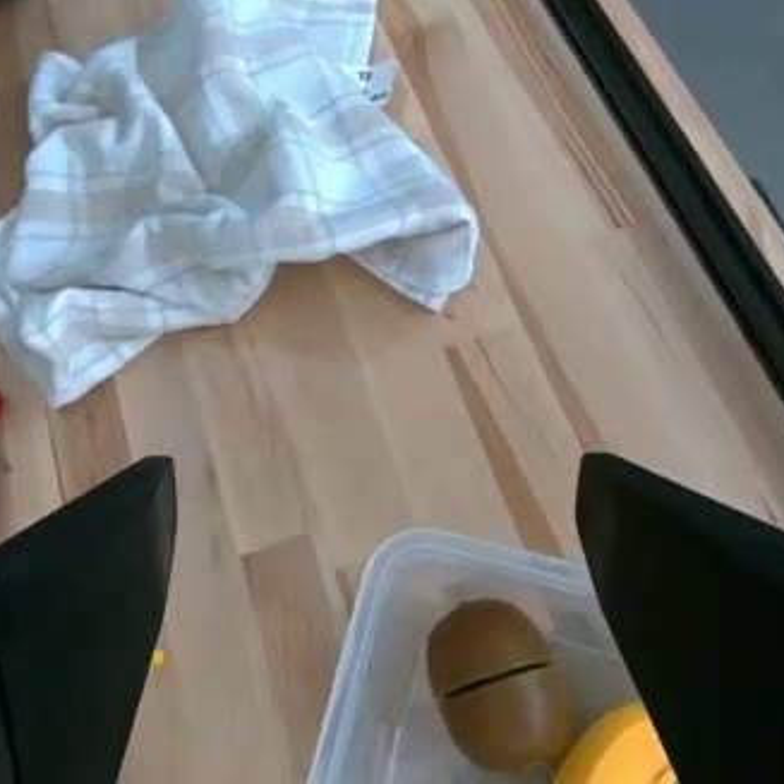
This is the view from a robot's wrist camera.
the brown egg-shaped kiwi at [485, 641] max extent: 4.5 centimetres
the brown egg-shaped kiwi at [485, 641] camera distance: 31.2 centimetres
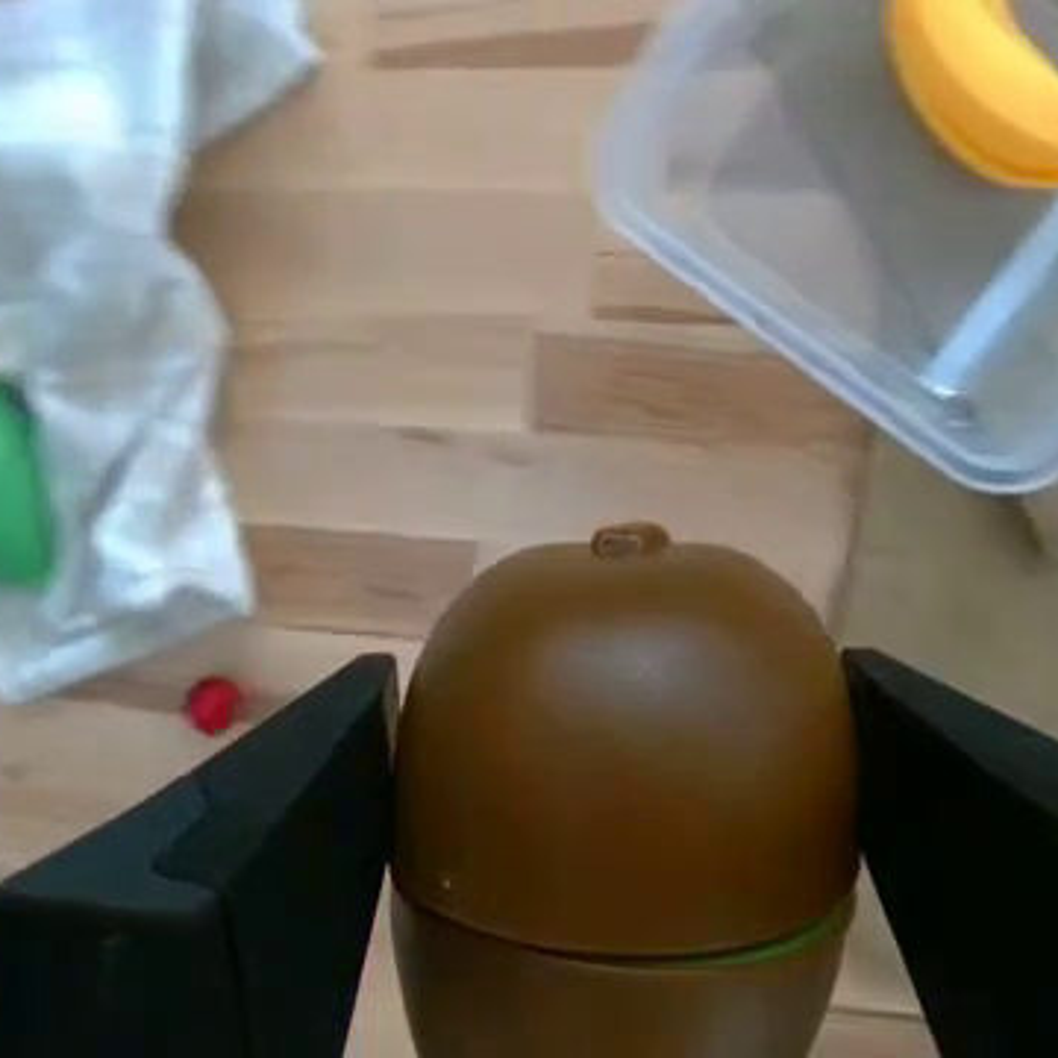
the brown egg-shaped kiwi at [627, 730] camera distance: 8.3 centimetres
